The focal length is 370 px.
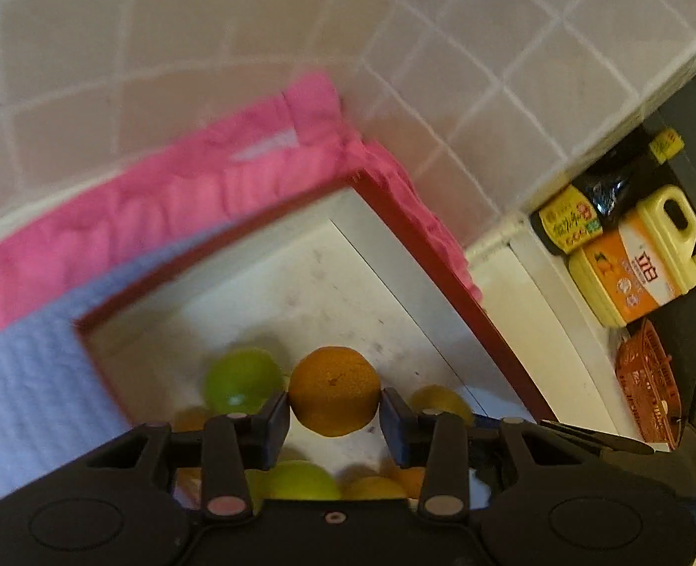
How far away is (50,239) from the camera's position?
0.185 meters

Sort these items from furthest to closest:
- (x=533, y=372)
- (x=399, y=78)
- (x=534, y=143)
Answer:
(x=533, y=372) → (x=399, y=78) → (x=534, y=143)

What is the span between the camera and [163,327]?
213mm

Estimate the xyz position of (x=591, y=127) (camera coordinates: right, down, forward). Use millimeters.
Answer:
(167, -109, 195)

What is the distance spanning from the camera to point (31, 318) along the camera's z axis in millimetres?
167

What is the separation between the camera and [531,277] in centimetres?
50.7

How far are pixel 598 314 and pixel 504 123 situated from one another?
0.390 metres

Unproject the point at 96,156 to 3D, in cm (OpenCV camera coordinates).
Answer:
(-17.1, -9.1, 19.9)

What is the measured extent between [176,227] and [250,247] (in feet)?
0.189

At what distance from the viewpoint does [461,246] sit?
1.025 feet

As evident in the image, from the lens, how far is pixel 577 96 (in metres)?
0.192

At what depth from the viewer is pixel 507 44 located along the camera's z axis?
20.9 centimetres

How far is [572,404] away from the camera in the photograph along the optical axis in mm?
422

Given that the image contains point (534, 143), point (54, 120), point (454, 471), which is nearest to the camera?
point (454, 471)

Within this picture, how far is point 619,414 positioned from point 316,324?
0.541 meters

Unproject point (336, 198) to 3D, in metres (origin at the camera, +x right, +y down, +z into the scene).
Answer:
(-0.008, -0.064, 0.274)

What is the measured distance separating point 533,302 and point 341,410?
44.0cm

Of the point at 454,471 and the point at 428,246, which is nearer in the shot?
the point at 454,471

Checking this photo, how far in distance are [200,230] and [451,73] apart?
0.227 meters

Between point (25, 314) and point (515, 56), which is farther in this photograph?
point (515, 56)

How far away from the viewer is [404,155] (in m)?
0.316

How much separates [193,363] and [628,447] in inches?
11.00

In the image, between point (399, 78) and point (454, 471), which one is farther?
point (399, 78)
